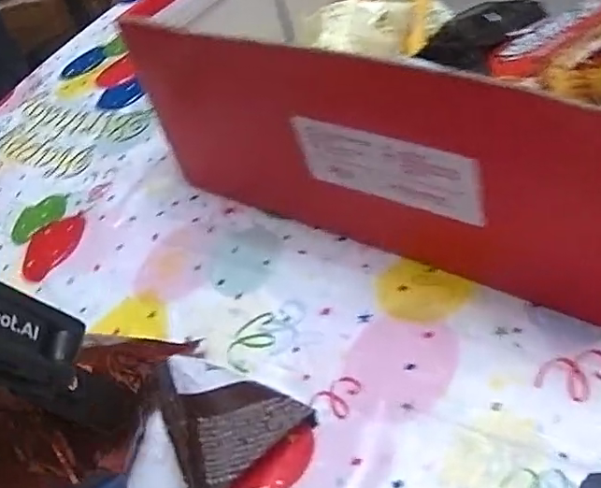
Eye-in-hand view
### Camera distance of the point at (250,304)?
30.9 cm

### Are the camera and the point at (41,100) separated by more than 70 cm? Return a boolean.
false

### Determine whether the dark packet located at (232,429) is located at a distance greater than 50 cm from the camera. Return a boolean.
false

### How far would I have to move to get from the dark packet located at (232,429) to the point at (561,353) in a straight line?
12.6 cm

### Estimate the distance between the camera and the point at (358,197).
29.0 cm

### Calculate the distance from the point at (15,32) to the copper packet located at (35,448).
60.3 cm

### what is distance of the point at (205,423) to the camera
23.3 cm

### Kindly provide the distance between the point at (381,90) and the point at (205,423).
12.9 cm

